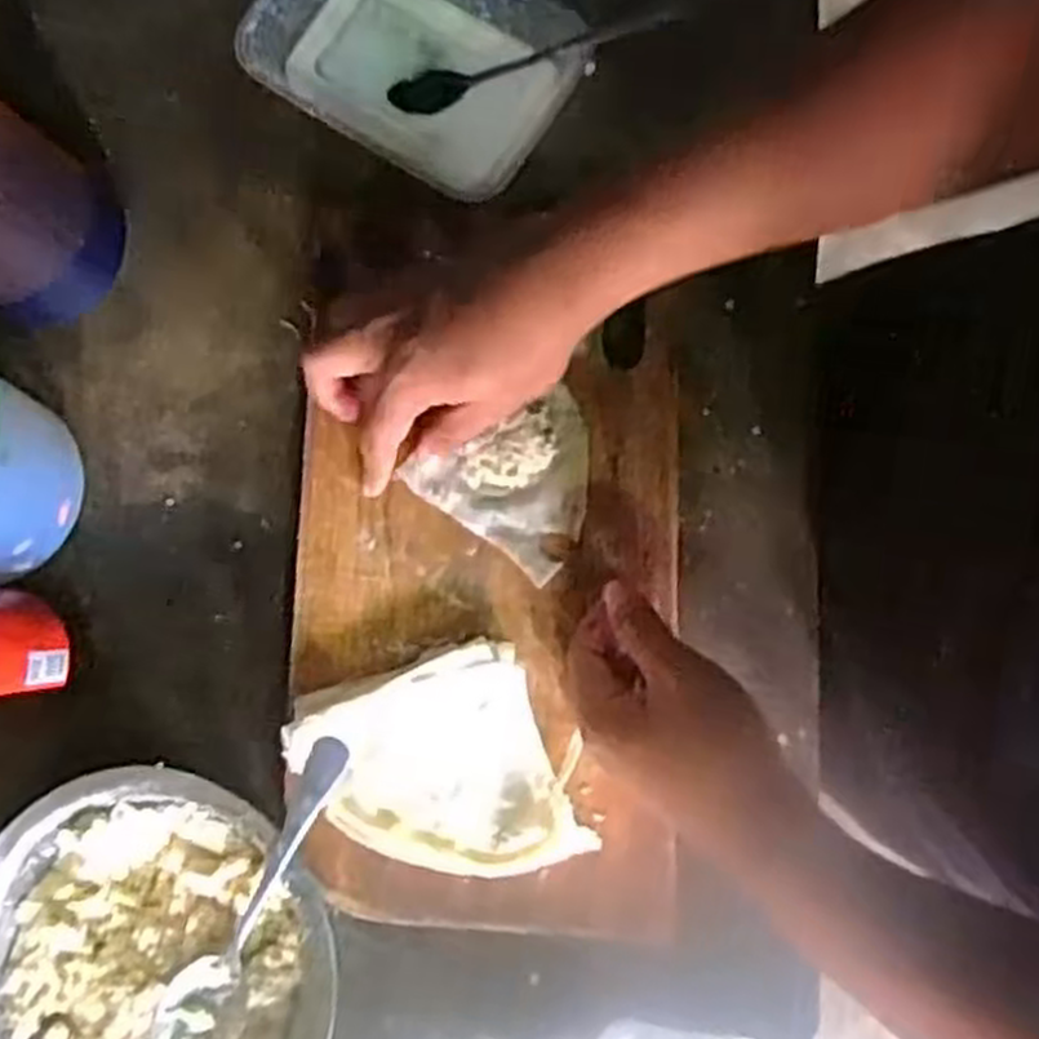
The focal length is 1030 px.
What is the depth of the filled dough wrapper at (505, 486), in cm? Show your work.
Opposite edges: (409, 458), (561, 572)
Physical size parallel to the image plane: about 9.6 cm
Apparent size = sqrt((561 - 409)^2 + (572 - 458)^2) = 190 px
Depth = focal length * physical size / apparent size = 1030 * 9.6 / 190 = 52.0 cm
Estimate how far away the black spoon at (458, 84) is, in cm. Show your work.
Opposite edges: (395, 110), (675, 3)
Physical size parallel to the image plane: about 16.0 cm
Apparent size = sqrt((675 - 395)^2 + (110 - 3)^2) = 300 px
Depth = focal length * physical size / apparent size = 1030 * 16.0 / 300 = 54.9 cm
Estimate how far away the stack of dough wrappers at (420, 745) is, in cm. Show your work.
Opposite edges: (289, 775), (529, 689)
Physical size parallel to the image plane: about 12.3 cm
Apparent size = sqrt((529 - 289)^2 + (775 - 689)^2) = 255 px
Depth = focal length * physical size / apparent size = 1030 * 12.3 / 255 = 49.7 cm
